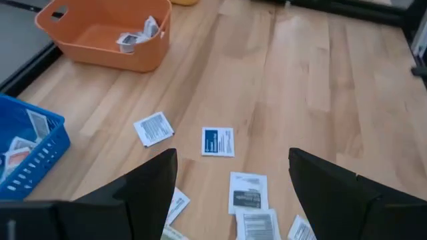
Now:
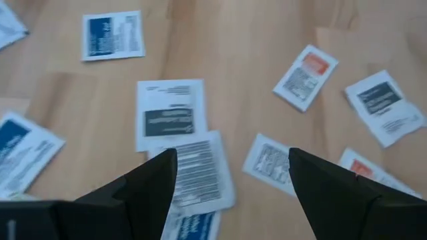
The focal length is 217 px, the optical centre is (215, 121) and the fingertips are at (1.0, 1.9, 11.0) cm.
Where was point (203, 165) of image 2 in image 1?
[266, 229]
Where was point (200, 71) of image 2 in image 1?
[265, 171]
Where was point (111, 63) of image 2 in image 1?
[216, 158]
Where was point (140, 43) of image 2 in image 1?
[232, 148]
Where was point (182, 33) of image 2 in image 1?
[256, 146]
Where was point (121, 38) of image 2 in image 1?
[222, 144]
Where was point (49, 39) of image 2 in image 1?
[184, 138]
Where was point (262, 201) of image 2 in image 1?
out of view
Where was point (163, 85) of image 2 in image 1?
[244, 176]
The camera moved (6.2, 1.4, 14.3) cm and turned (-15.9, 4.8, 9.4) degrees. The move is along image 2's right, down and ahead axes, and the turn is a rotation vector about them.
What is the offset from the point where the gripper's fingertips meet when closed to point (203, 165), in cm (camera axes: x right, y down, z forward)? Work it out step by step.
In image 1: (266, 229)
Lens distortion: small
Corrected for the turn = (266, 229) rotated by (15.9, -4.8, -9.4) degrees = (254, 153)
Disparity in x = 254 - 203 = 51 px
Pixels from centre = 254 - 215 = 39 px
Depth = (focal length · move right - pixels from centre · move ahead) / disparity = (217 · 6.2 - 39 · 14.3) / 51 = (1345.4 - 557.7) / 51 = 787.7 / 51 = 15.4 cm
Right of the camera = (x - centre x) · depth / focal length = (203 - 215) · 15.4 / 217 = -0.9 cm
Down from the camera = (y - centre y) · depth / focal length = (165 - 121) · 15.4 / 217 = 3.1 cm
Offset = (right, down, depth) - fingertips = (-0.9, 3.1, 15.4) - (1.0, 1.9, 11.0) = (-1.9, 1.2, 4.4) cm
Between the fingers? no
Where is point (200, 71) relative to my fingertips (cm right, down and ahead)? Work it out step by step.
In image 1: (265, 171)
Lens distortion: small
Corrected for the turn = (265, 171) rotated by (15.9, -4.8, -9.4) degrees = (248, 103)
Disparity in x = 248 - 200 = 48 px
Pixels from centre = 248 - 215 = 33 px
Depth = (focal length · move right - pixels from centre · move ahead) / disparity = (217 · 6.2 - 33 · 14.3) / 48 = (1345.4 - 471.9) / 48 = 873.5 / 48 = 18.2 cm
Right of the camera = (x - centre x) · depth / focal length = (200 - 215) · 18.2 / 217 = -1.3 cm
Down from the camera = (y - centre y) · depth / focal length = (71 - 121) · 18.2 / 217 = -4.2 cm
Offset = (right, down, depth) - fingertips = (-1.3, -4.2, 18.2) - (1.0, 1.9, 11.0) = (-2.3, -6.1, 7.2) cm
Between the fingers? no
